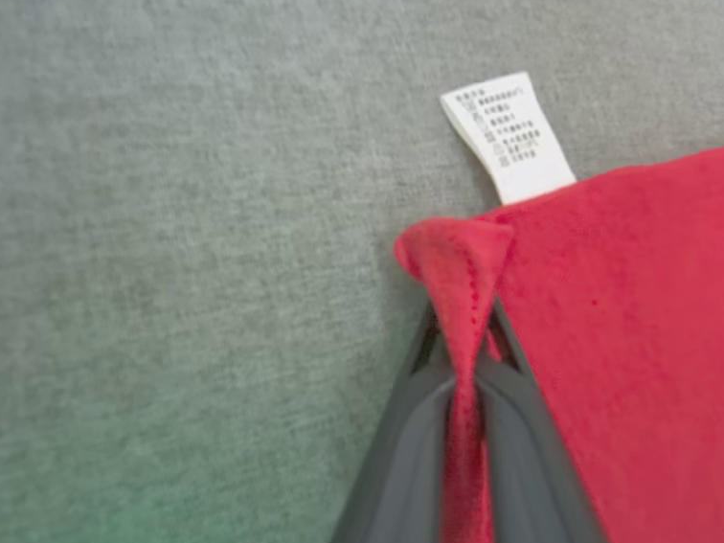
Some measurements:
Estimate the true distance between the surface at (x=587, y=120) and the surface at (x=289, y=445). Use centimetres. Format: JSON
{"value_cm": 10.4}

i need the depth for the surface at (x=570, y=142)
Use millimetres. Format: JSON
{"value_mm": 113}

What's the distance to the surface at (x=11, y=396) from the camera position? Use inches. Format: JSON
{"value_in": 3.3}

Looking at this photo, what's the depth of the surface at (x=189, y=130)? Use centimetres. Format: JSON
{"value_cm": 9.4}

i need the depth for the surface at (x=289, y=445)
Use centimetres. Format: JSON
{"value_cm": 9.0}

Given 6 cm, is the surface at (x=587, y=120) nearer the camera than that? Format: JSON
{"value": false}

